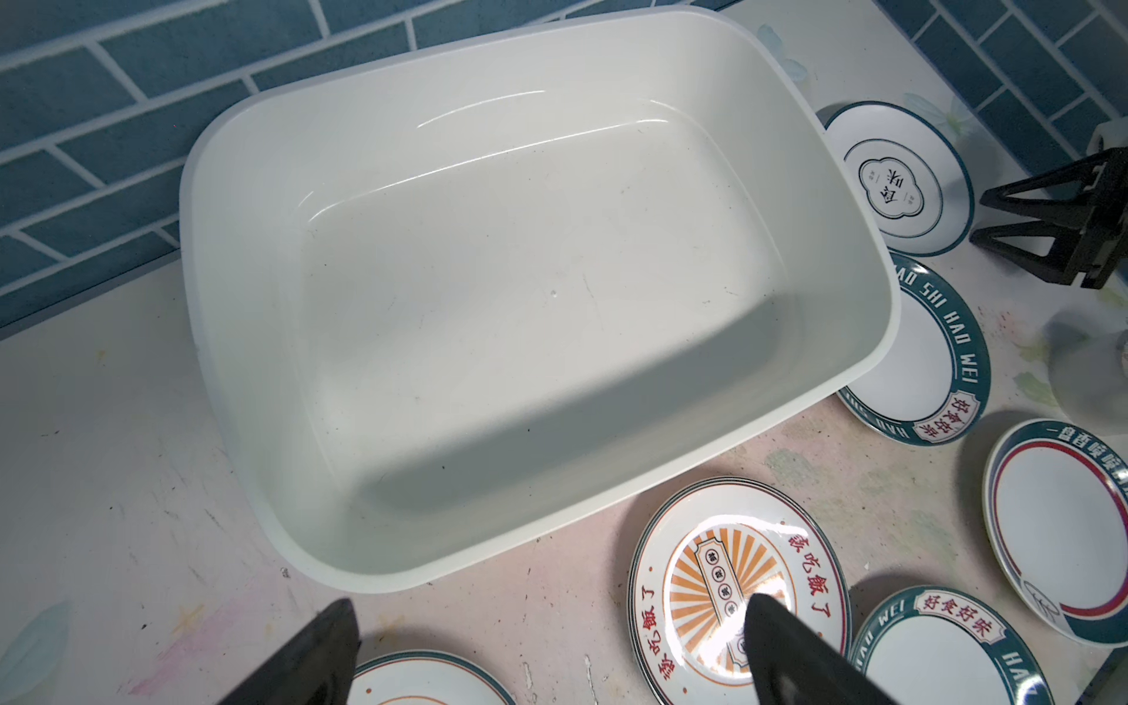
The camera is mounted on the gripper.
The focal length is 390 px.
- Horizontal centring check: should the lettered plate seen at (918, 398) move left or right, with the camera held still?
= left
- Which horizontal direction does the cream plastic bin seen at (538, 260) take toward the top plate seen at (906, 170) in this image, right or left?
= right
- I need to know whether the cream plastic bin seen at (538, 260) is too wide for fingers that open to 70 cm. Is it?
= No
- To get to the top plate seen at (906, 170), what vertical direction in the photo does the lettered plate seen at (918, 398) need to move in?
= up
- Ignoring left and right, is the lettered plate seen at (918, 398) up or down from the cream plastic bin seen at (538, 260) in the picture?
= down
